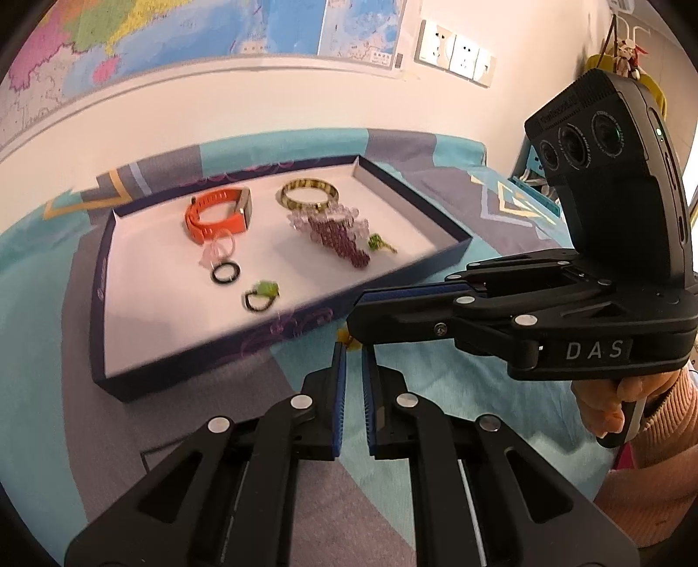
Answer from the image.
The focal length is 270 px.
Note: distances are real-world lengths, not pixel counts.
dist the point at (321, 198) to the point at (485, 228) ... 20.2cm
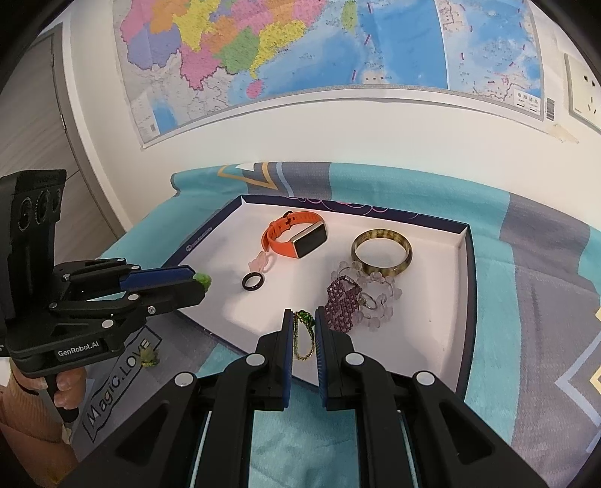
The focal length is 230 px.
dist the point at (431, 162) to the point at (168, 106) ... 54.4cm
